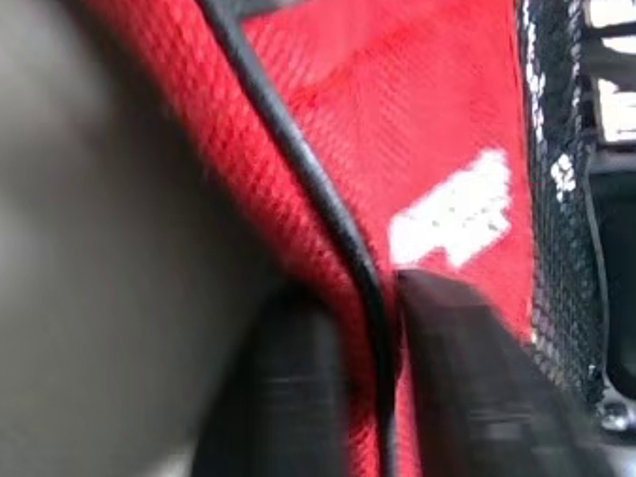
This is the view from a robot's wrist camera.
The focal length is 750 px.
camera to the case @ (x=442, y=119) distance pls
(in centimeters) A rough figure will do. Around 12 cm.
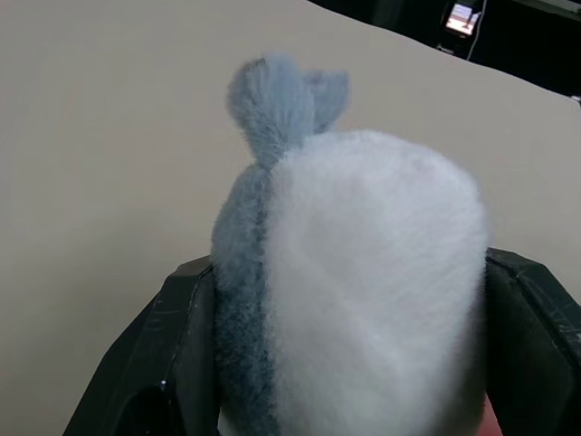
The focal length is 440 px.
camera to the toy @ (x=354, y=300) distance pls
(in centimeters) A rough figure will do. Around 7 cm.
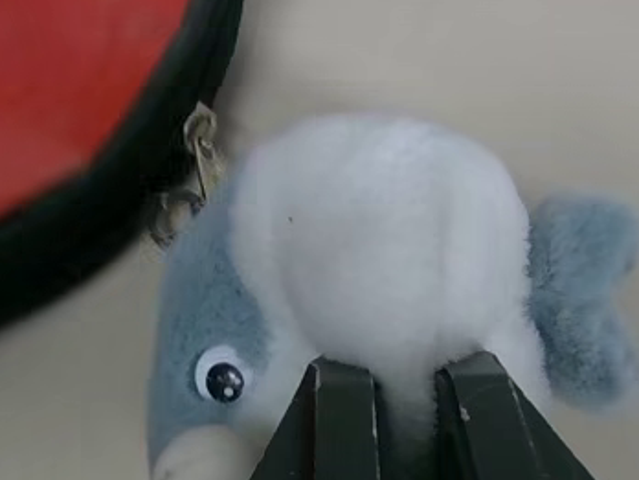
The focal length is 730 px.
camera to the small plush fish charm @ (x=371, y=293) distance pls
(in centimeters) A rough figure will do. Around 9 cm.
